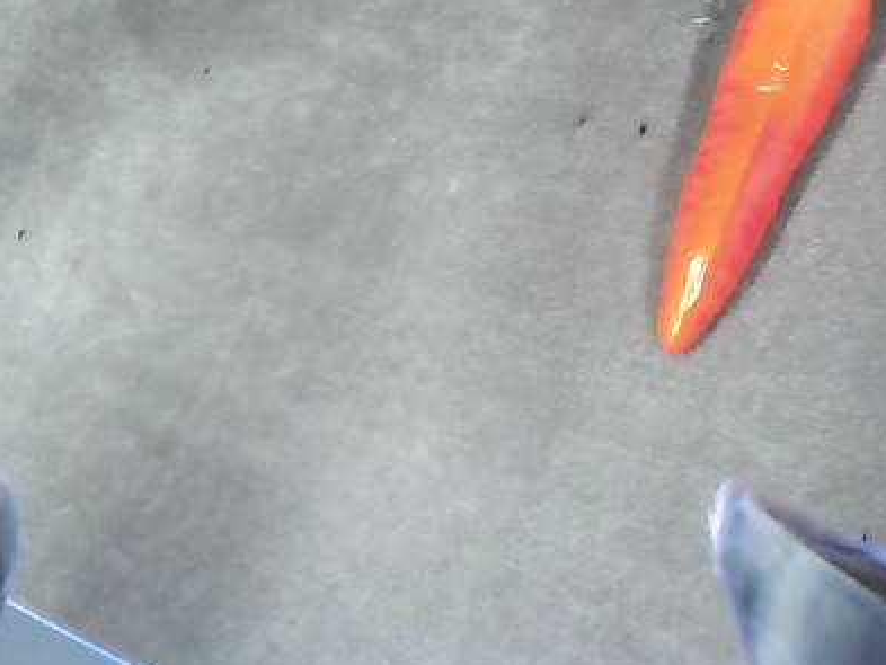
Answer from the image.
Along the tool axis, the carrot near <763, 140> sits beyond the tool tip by 9in.
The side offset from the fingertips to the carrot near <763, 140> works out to 5in right.
